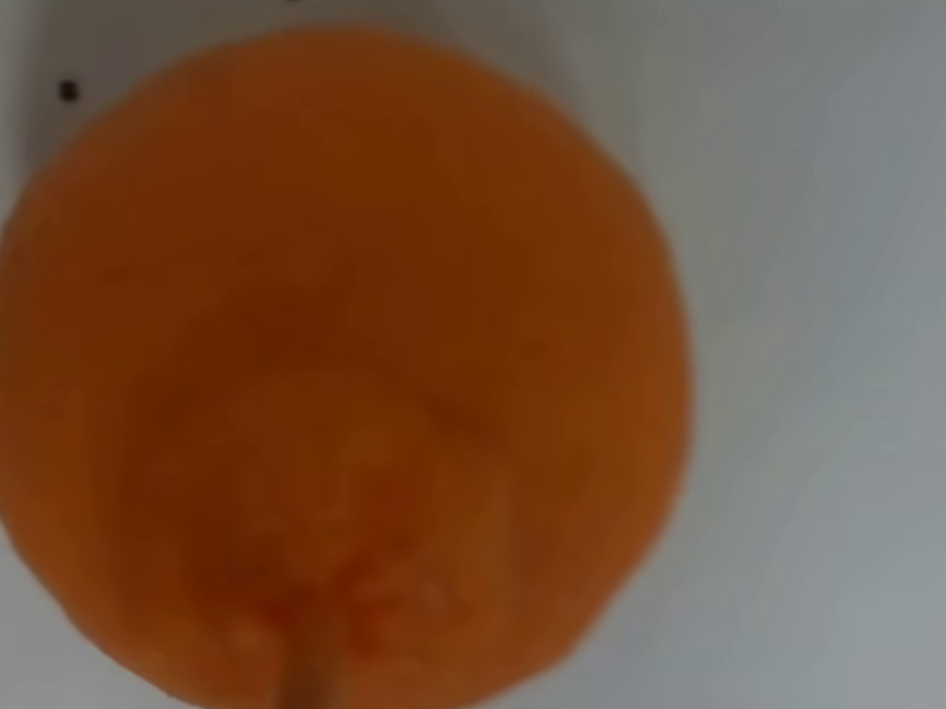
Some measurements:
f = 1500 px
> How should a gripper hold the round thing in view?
Gently, around its sides
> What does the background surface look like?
Plain, pale grey and smooth
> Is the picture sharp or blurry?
Blurry
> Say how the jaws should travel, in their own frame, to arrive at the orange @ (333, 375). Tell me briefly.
Head 0.7cm to the left, 1.3cm up and 2.9cm forward.
